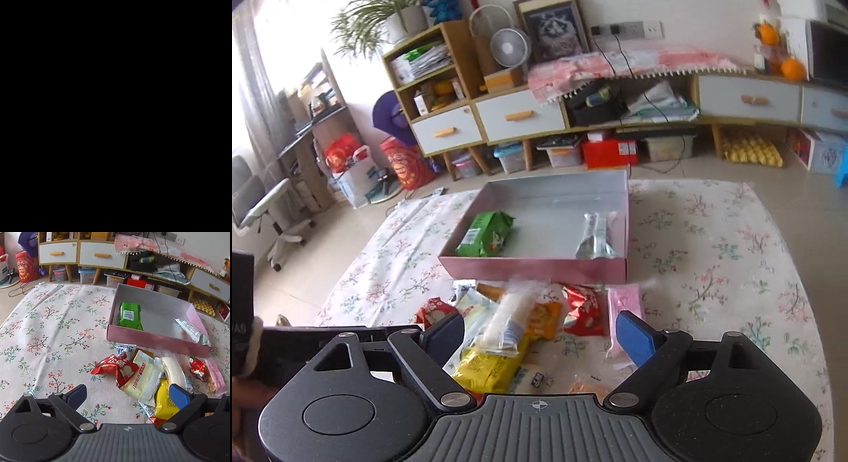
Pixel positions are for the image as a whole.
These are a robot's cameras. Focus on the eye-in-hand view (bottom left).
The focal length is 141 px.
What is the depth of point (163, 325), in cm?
36.8
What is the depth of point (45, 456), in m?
0.035
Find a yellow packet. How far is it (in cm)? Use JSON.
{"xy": [164, 399], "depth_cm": 20.0}
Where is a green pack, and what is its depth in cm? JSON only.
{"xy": [130, 316], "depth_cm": 28.2}
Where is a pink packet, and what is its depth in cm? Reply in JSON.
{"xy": [215, 375], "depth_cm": 26.3}
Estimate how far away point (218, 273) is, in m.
0.892
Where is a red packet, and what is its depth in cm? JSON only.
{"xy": [117, 365], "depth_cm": 20.9}
